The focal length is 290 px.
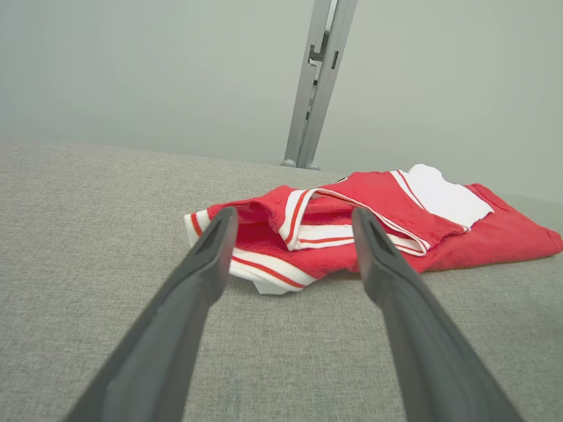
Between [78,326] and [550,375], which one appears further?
[550,375]

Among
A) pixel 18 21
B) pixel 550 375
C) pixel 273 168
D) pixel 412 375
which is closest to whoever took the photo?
pixel 412 375

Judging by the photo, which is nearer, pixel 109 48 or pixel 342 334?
pixel 342 334

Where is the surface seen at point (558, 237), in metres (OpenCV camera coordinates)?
(0.335, 0.033, 0.329)

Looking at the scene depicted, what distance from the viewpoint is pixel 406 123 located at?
686 millimetres

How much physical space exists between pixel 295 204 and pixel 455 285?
170mm

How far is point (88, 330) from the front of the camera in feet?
0.558

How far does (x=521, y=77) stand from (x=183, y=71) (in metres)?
0.784

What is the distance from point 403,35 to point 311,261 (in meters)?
0.590

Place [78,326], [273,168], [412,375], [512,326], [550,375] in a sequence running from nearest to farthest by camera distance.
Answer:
[412,375], [78,326], [550,375], [512,326], [273,168]

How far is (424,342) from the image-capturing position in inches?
2.39

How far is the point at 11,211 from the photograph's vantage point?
23.5 centimetres

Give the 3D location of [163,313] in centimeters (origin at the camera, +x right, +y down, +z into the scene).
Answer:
(-2.6, 2.3, 6.5)

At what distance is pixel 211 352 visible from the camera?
0.174m

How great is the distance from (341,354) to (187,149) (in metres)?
0.591

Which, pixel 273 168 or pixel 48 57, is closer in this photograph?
pixel 273 168

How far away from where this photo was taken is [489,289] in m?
0.257

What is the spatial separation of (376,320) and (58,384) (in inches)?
7.76

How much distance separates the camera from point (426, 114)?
67.9 centimetres

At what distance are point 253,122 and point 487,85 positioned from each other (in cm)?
56.5

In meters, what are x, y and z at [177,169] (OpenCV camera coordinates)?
(-0.125, -0.051, 0.343)

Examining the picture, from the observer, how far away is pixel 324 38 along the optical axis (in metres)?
0.564

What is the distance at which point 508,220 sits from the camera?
34.2 centimetres
